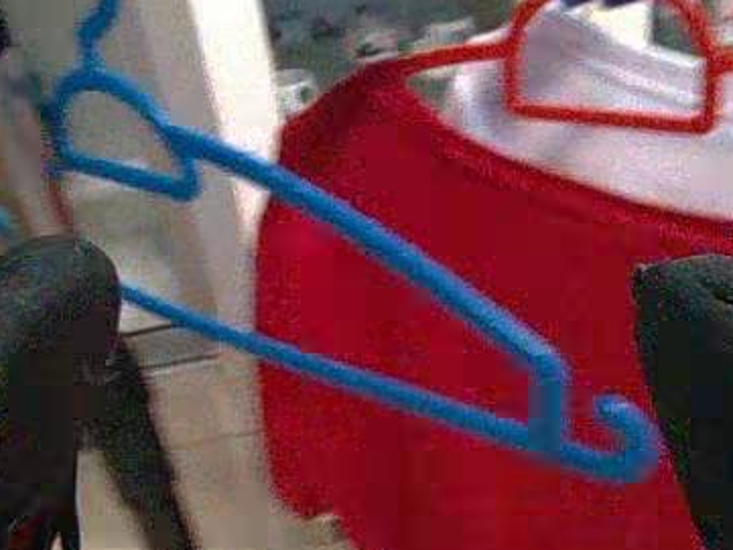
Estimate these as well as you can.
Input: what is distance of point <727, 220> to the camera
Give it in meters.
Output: 0.295 m.
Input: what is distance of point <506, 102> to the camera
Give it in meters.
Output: 0.325 m.
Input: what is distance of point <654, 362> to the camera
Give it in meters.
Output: 0.102 m.
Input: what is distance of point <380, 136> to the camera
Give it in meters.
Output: 0.367 m.
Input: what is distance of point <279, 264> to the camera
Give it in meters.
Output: 0.438 m.
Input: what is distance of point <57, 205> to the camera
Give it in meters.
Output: 0.258 m.
